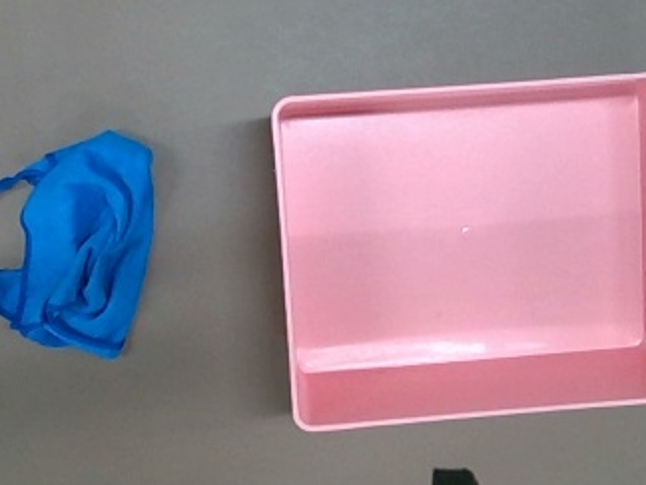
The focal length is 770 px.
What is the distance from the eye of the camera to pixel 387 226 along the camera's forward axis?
65.5cm

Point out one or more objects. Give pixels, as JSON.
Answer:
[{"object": "pink bin", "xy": [302, 320]}]

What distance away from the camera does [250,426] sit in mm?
674

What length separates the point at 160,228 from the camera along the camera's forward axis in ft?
2.102

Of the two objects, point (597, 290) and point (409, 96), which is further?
point (597, 290)

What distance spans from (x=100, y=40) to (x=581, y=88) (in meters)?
0.394

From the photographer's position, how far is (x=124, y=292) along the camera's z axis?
627mm

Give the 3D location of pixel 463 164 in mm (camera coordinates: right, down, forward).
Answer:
(116, -65, 652)

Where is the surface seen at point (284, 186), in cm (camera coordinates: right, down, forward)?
(-3.3, -4.7, 63.9)

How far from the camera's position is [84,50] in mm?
608

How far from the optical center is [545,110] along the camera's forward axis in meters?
0.653

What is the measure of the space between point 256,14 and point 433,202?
213 mm

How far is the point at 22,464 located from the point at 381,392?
0.317m

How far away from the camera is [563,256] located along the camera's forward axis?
0.676 meters

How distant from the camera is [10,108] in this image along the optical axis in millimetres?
609

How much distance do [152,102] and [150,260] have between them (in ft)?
0.435

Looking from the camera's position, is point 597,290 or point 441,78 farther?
point 597,290
